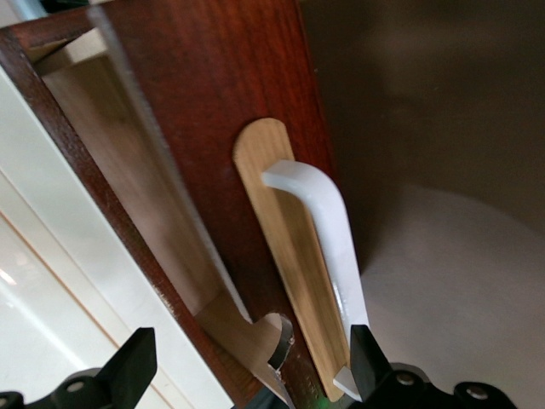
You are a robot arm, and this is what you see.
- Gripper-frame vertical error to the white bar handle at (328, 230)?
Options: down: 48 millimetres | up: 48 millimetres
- up: 48 millimetres
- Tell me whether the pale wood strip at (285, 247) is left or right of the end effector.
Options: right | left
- right
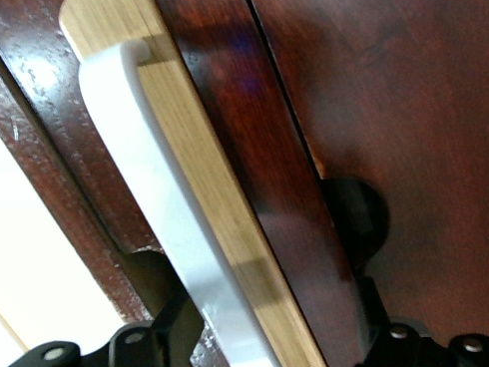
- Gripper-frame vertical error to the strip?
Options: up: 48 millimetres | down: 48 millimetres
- up: 48 millimetres
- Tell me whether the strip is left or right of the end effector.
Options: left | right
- left
